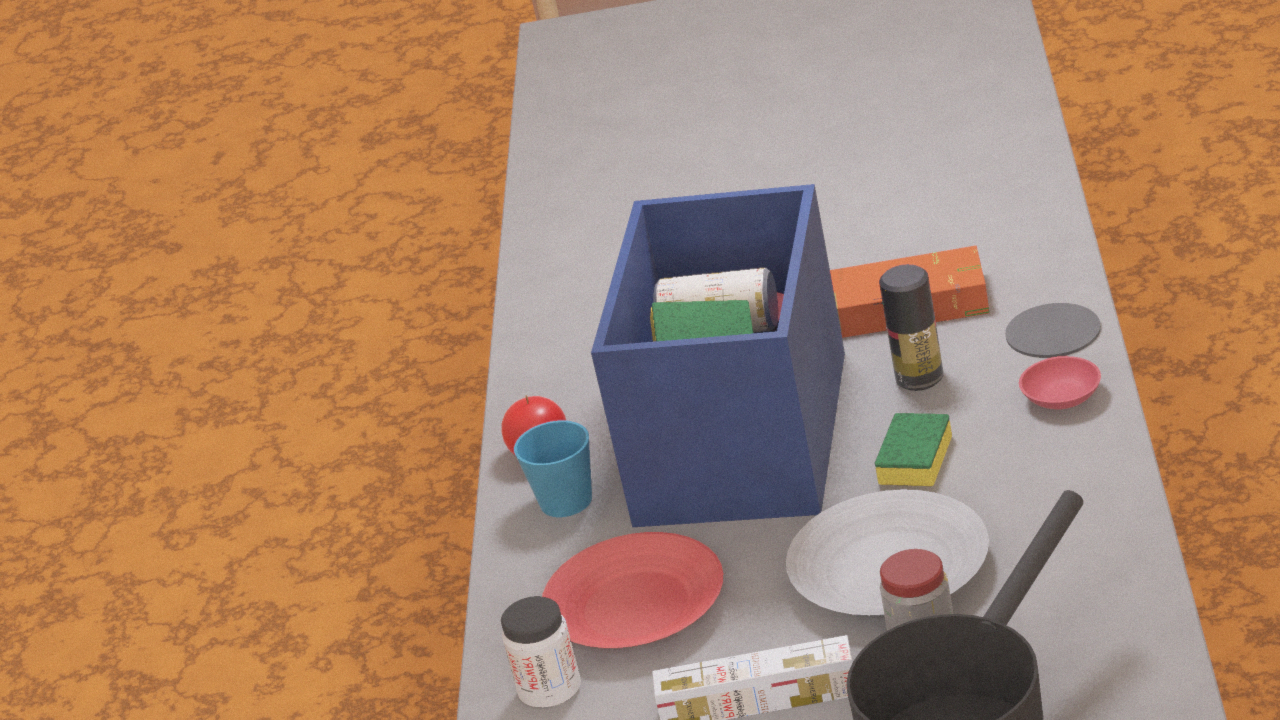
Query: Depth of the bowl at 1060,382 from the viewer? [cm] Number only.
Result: 295
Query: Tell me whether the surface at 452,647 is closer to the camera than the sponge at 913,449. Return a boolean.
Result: False
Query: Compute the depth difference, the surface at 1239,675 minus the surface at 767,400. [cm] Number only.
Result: 80
